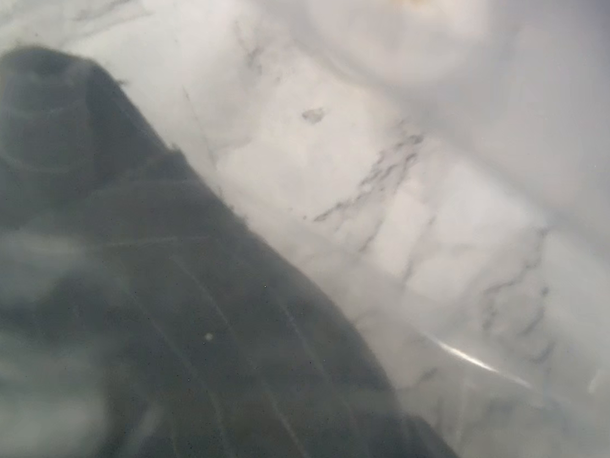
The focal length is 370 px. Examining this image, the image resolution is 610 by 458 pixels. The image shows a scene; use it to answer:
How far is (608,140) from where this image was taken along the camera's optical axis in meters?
0.11

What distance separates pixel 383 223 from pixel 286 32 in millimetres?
58

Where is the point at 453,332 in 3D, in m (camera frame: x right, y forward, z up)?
(0.036, 0.097, -0.024)

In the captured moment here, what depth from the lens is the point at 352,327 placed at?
95 millimetres

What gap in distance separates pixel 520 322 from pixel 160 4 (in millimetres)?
127

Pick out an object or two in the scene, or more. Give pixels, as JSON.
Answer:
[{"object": "shirt", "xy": [230, 320]}]

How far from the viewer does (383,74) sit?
0.11 m

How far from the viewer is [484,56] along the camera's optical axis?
11.0 cm

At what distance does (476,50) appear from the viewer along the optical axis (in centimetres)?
11.0

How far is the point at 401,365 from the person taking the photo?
9.5cm

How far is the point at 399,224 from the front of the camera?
0.10m

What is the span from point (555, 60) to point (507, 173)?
3.4 cm

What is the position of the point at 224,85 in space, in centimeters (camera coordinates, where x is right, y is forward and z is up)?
(-2.3, 10.2, 3.8)

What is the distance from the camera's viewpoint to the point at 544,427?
9.6cm

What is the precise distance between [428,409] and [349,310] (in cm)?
2.8
